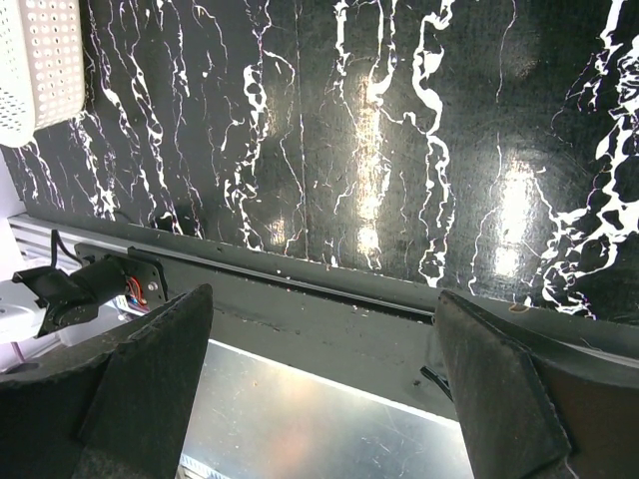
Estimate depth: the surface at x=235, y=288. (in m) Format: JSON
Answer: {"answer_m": 0.511}
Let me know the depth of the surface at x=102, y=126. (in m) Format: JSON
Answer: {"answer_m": 0.510}
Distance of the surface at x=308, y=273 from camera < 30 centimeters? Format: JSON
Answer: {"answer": false}
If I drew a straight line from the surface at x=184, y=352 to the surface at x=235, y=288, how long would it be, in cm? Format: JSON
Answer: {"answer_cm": 39.9}
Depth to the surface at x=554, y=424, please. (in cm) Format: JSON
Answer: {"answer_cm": 7.1}
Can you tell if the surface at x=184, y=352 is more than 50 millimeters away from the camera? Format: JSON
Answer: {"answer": true}
